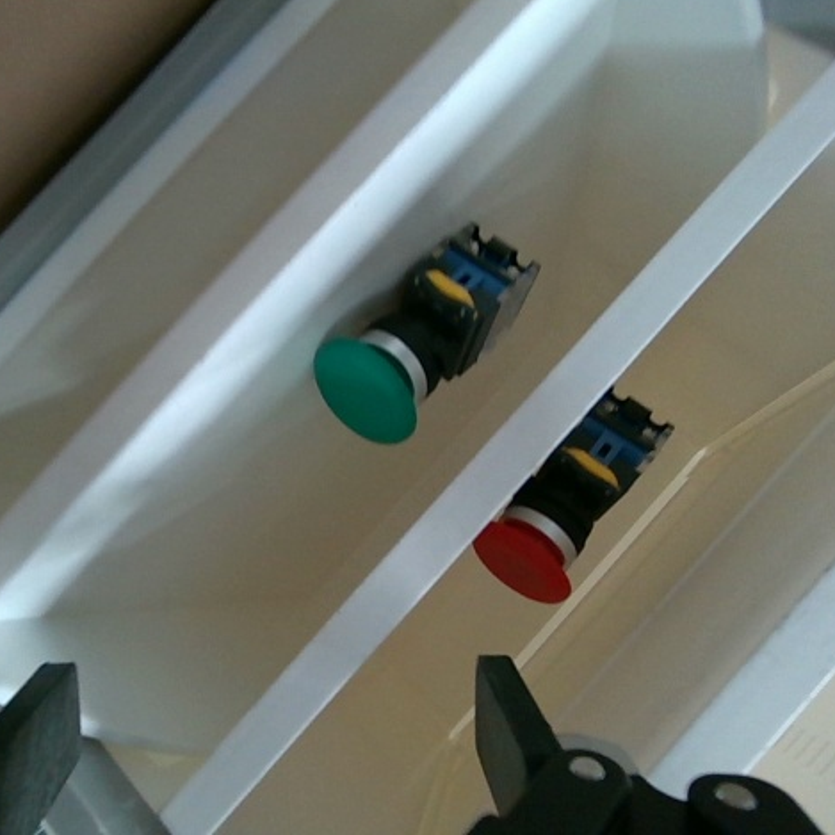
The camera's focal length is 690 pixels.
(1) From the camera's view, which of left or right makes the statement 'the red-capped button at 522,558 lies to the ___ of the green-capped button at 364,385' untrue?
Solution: left
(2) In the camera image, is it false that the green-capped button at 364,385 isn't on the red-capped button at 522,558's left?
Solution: yes
